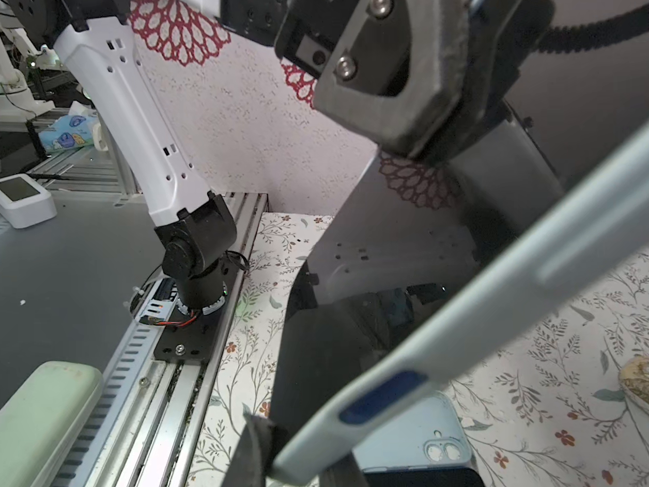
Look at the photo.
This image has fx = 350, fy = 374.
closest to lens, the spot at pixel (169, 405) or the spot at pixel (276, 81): spot at pixel (169, 405)
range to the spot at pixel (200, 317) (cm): 45.3
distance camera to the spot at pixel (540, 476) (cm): 34.8
